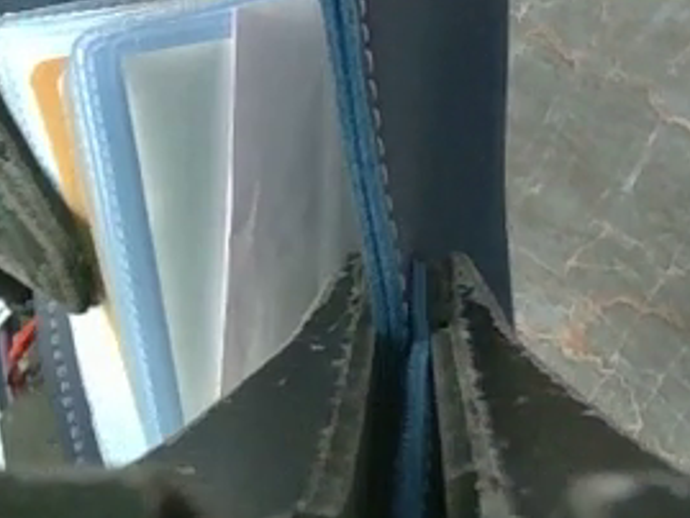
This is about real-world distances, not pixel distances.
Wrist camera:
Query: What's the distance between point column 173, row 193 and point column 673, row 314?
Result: 19.7 cm
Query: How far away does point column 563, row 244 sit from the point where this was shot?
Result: 34.0 cm
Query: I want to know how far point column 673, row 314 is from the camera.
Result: 30.4 cm
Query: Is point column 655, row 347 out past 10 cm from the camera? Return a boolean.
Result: true
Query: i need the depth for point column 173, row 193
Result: 14.4 cm
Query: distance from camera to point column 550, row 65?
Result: 36.8 cm
